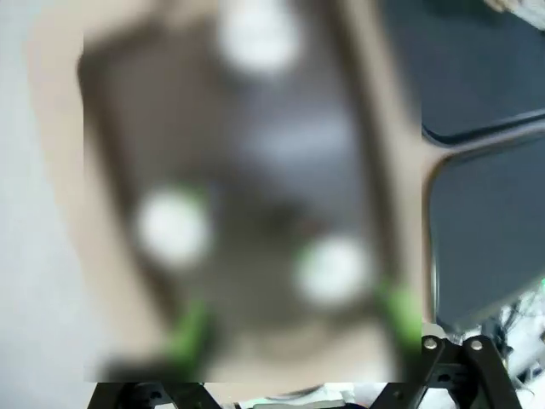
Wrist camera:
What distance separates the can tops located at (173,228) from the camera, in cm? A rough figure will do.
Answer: The depth is 32 centimetres.
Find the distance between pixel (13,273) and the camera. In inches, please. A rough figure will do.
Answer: I'd say 13 inches.
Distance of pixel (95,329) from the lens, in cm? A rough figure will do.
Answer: The camera is 35 centimetres from pixel (95,329).
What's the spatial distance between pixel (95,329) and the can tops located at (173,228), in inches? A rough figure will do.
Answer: It's about 8 inches.
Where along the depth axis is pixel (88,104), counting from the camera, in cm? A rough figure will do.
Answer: I'd say 28 centimetres.
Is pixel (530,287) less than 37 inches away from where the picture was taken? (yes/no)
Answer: yes
